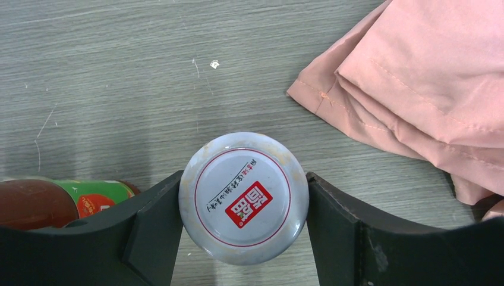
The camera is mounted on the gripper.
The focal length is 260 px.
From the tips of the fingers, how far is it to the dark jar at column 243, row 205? 4.0 centimeters.
